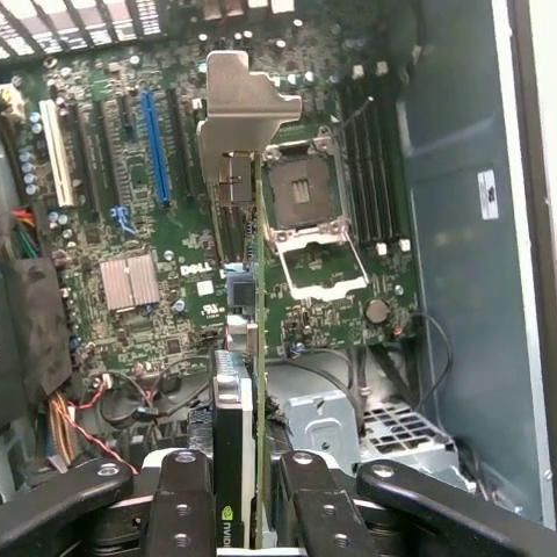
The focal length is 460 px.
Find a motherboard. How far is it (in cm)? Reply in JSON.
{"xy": [136, 234], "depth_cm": 39.2}
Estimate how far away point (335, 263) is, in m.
0.401
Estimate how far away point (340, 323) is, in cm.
40.6
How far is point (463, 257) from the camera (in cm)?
32.6
